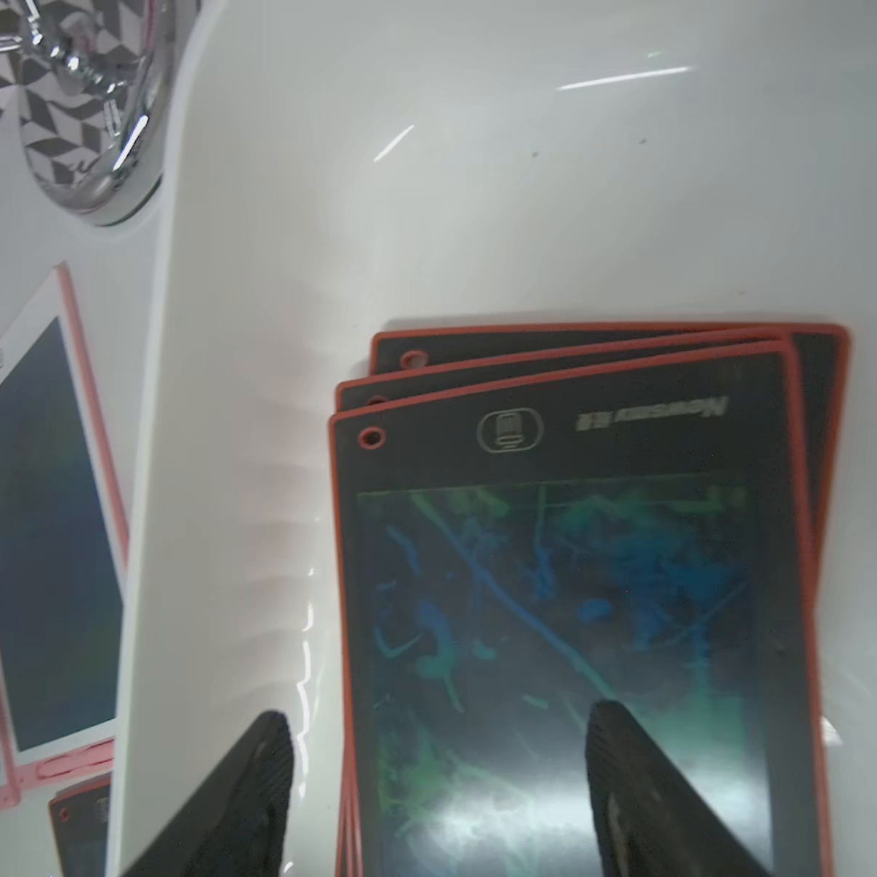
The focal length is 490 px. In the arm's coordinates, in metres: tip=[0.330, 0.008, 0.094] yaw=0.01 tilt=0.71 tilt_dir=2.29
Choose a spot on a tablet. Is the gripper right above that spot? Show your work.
Tablet: pixel (574, 531)
Going straight down, the gripper lands at: (487, 643)
Error right in the picture ≈ 0.025 m
Error up in the picture ≈ 0.032 m
Picture right, in the arm's axes = (cos(yaw), sin(yaw)) = (cos(0.01), sin(0.01)) = (1.000, 0.010)
Picture up, in the arm's axes = (-sin(yaw), cos(yaw)) = (-0.010, 1.000)
Move = error right × picture right + error up × picture up = 0.025 × (1.000, 0.010) + 0.032 × (-0.010, 1.000) = (0.025, 0.032) m
New position = tip + move = (0.330, 0.008) + (0.025, 0.032) = (0.355, 0.040) m
Length of the move = √(0.025² + 0.032²) = 0.041 m
Lined up (within 0.02 m)? 0.041 ≥ 0.02, so no
